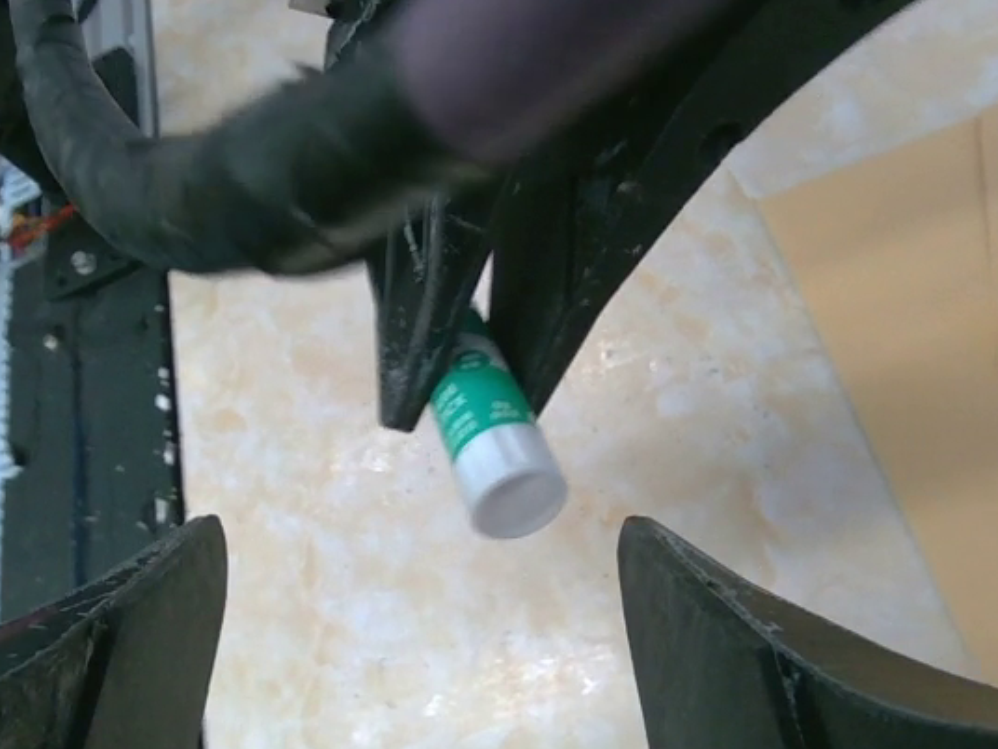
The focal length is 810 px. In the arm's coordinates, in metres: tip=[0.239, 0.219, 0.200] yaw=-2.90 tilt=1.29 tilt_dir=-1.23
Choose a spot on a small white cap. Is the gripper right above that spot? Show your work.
Small white cap: at (507, 468)
Going straight down, the gripper lands at: (591, 660)
Offset right in the image ≈ 0.017 m (as if seen from straight overhead; perspective puts the point's pixel left of the landing spot)
Offset up in the image ≈ 0.010 m
Image right, in the arm's axes = (cos(yaw), sin(yaw)) = (cos(-2.90), sin(-2.90)) = (-0.971, -0.239)
Image up, in the arm's axes = (-sin(yaw), cos(yaw)) = (0.239, -0.971)
Move = offset right · image right + offset up · image up = 0.017 · (-0.971, -0.239) + 0.010 · (0.239, -0.971) = (-0.014, -0.014) m
Goal = tip + move = (0.239, 0.219) + (-0.014, -0.014) = (0.225, 0.205) m
Distance to move = √((-0.014)² + (-0.014)²) = 0.01980 m
Lined up (within 0.02 m)? 0.01980 < 0.02, so yes
